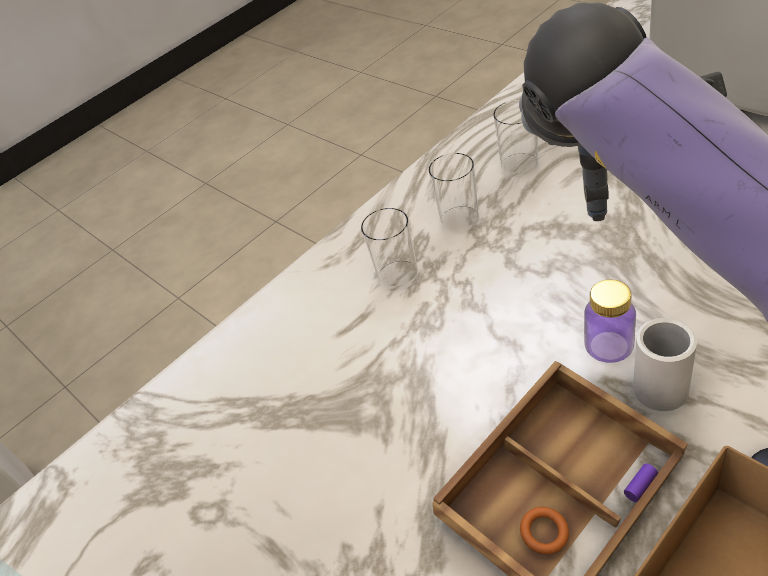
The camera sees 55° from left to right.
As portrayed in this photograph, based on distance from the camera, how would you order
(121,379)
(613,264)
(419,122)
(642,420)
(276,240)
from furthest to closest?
(419,122)
(276,240)
(121,379)
(613,264)
(642,420)

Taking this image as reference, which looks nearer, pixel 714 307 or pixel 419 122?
pixel 714 307

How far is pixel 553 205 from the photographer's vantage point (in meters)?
1.017

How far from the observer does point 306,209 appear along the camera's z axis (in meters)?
2.686

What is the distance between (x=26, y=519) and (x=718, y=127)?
2.665 feet

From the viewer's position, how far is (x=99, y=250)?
9.073 feet

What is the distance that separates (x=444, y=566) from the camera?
0.697 metres

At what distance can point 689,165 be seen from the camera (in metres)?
0.366

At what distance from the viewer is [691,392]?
0.773 m

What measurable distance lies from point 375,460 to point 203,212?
2173mm

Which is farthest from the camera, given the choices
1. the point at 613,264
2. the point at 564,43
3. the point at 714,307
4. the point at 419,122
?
the point at 419,122

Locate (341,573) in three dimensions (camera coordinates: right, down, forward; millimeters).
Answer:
(-41, 277, 713)

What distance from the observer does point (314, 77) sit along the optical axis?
3.354 meters

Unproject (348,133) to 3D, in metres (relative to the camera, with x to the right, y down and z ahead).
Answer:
(-0.144, -0.627, 2.978)

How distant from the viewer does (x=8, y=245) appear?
2.909 metres

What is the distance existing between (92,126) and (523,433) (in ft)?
10.503

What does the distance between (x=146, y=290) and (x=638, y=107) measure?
2.371 metres

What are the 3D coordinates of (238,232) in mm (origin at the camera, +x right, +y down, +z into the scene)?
(-530, -202, 2672)

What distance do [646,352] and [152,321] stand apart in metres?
2.000

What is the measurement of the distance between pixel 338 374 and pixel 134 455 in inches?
10.11

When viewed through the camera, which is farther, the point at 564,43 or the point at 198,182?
the point at 198,182

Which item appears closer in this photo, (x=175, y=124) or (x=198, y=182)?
(x=198, y=182)

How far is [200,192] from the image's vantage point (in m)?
2.898
